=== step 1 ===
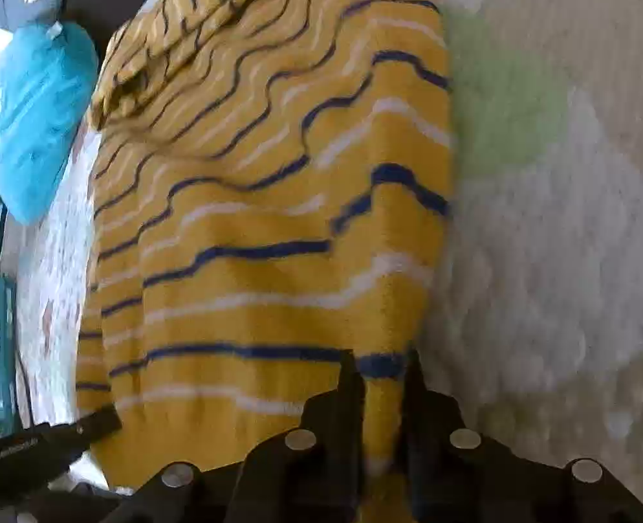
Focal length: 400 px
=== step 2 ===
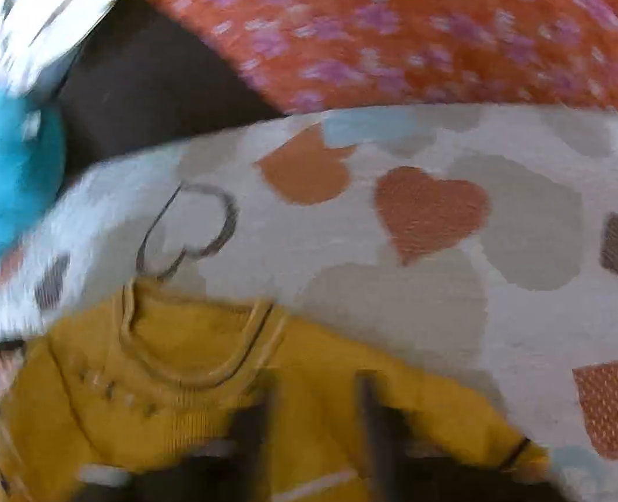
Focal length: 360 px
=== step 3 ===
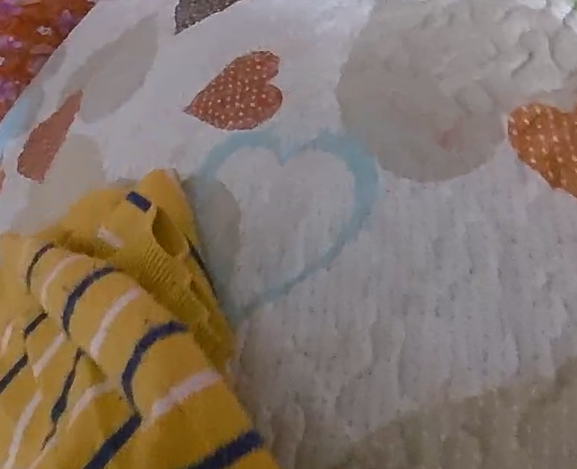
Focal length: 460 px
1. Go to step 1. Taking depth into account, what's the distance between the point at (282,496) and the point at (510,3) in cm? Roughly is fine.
17cm
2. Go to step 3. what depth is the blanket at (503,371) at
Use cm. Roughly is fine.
12cm
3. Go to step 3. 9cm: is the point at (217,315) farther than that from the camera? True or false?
true
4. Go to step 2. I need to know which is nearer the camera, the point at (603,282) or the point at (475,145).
the point at (603,282)
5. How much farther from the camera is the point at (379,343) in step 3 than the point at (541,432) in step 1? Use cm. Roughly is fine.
5cm
